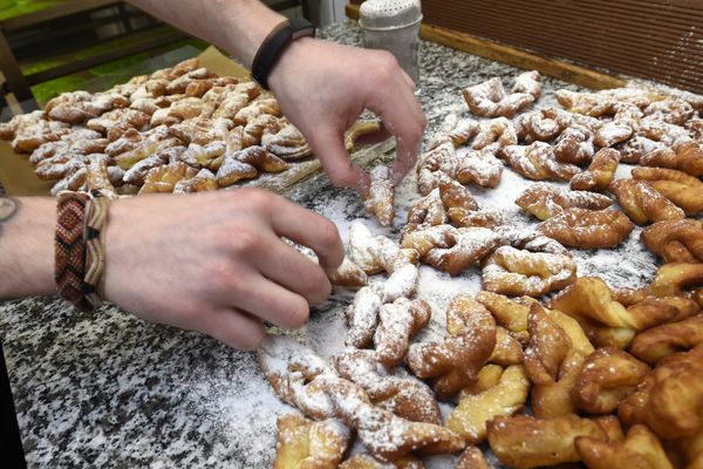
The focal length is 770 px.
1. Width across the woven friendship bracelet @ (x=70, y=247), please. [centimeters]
Approximately 1.6cm.
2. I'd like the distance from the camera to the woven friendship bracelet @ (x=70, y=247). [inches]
Approximately 16.1in.
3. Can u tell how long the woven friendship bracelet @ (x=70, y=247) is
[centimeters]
Approximately 6.0cm.
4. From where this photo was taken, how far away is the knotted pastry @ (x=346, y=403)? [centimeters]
Approximately 40.4cm.
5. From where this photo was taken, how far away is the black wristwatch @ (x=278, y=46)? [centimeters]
Approximately 53.8cm.
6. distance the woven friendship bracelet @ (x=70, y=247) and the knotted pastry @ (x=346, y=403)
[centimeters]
Approximately 16.7cm.
